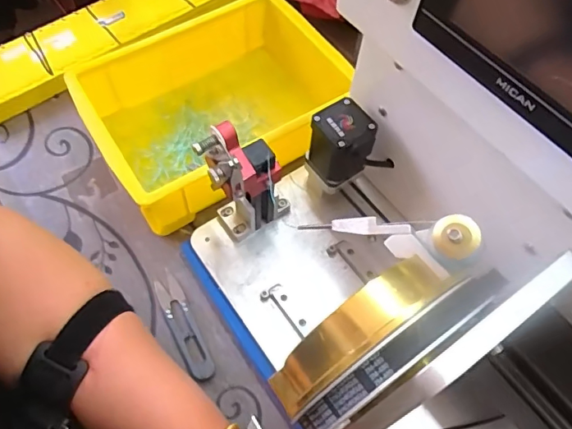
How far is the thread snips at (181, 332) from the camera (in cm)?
41.2
